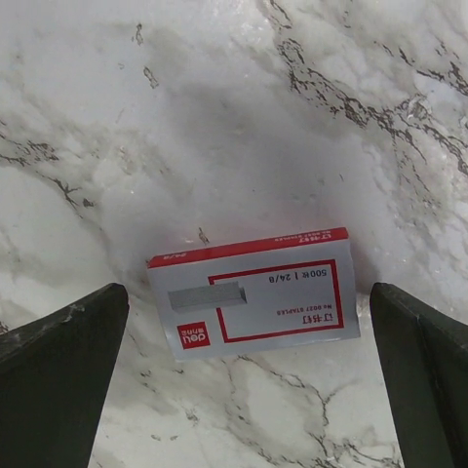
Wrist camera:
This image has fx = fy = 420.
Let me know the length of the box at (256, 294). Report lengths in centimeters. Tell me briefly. The actual length of the box at (256, 294) is close to 6.8 cm.
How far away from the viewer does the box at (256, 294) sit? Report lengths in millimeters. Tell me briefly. The box at (256, 294) lies at roughly 144 mm from the camera.
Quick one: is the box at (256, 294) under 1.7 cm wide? Nope.
